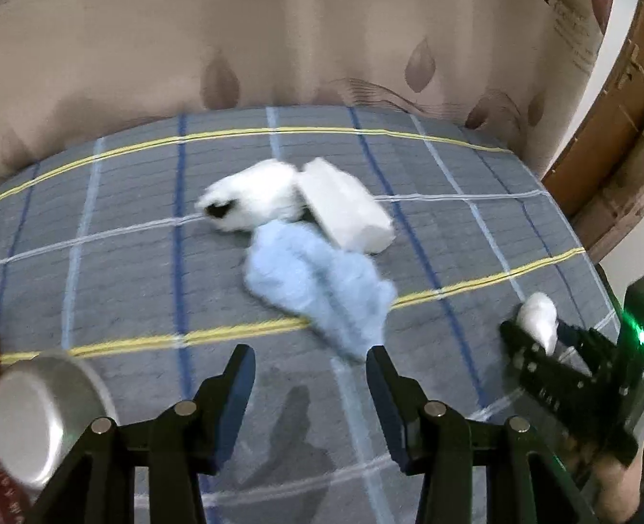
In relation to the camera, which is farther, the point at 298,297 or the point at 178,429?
the point at 298,297

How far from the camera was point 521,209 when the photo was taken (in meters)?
0.335

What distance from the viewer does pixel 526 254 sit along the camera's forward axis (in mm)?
290

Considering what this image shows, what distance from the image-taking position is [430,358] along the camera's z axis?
0.671ft

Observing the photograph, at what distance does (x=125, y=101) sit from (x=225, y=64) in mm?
122

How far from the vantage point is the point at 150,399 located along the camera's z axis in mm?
154

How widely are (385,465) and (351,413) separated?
0.045 metres

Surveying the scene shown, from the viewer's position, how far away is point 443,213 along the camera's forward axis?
0.296m

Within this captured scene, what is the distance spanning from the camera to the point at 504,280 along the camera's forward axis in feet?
0.862

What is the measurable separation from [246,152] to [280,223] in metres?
0.127

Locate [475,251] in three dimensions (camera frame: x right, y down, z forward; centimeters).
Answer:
(15.8, -1.2, 27.5)

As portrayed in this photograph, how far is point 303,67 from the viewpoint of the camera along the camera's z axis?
29.0cm

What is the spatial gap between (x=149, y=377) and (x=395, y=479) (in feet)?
0.584

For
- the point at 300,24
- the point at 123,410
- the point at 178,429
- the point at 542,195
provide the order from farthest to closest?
the point at 542,195, the point at 300,24, the point at 123,410, the point at 178,429

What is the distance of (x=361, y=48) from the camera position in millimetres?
291

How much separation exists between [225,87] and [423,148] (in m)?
0.262

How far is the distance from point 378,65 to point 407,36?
5.9 centimetres

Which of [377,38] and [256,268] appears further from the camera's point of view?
[377,38]

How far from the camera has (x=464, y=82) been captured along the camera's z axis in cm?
36.0

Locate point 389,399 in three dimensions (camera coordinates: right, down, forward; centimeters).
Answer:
(2.2, 4.3, 8.4)

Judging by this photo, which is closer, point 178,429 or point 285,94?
point 178,429

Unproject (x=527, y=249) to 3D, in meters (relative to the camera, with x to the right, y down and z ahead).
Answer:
(0.249, -0.018, 0.295)

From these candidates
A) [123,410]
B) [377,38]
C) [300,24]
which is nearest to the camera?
[123,410]
